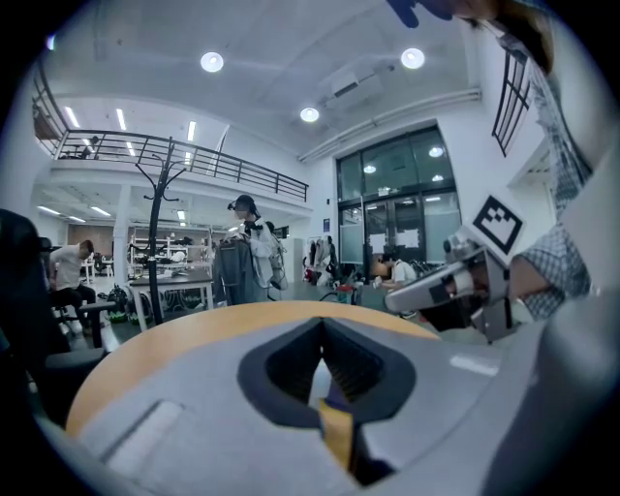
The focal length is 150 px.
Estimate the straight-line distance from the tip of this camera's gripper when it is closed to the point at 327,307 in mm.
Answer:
632

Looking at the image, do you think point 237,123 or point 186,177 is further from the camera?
point 237,123

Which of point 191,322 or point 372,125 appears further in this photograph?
point 372,125

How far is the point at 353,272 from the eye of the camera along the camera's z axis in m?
4.084

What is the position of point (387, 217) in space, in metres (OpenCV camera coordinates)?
(1.914, -0.782, 3.600)

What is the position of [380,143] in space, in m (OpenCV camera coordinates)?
(1.872, -2.998, 3.521)

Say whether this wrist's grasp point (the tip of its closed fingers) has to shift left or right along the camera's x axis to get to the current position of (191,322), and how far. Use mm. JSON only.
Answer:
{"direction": "left", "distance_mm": 503}

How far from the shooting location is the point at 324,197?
4490mm

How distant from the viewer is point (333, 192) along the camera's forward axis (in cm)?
431.6

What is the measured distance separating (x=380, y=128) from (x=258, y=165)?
3.496 m

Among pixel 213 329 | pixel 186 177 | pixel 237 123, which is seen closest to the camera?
pixel 213 329

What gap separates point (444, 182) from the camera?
257.8cm

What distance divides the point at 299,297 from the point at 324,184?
11.503 feet

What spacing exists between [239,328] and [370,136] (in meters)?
4.767

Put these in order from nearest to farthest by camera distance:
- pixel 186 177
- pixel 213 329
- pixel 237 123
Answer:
1. pixel 213 329
2. pixel 186 177
3. pixel 237 123

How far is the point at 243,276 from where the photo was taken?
1265 mm

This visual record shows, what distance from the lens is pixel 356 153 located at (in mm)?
4055

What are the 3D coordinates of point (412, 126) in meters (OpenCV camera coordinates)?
(2.486, -3.113, 2.703)

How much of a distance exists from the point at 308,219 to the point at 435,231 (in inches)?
145.80

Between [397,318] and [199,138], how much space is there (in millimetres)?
5791

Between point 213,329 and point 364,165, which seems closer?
point 213,329

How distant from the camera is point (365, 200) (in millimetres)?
3892

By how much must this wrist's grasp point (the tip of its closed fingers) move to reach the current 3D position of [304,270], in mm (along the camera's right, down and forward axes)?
(-333, 659, 4196)

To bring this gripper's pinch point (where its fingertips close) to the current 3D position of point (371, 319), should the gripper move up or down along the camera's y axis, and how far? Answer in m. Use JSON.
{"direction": "down", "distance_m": 0.238}

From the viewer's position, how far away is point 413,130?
2839mm

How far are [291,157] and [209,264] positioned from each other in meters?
4.123

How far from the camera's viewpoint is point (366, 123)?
3.069 meters
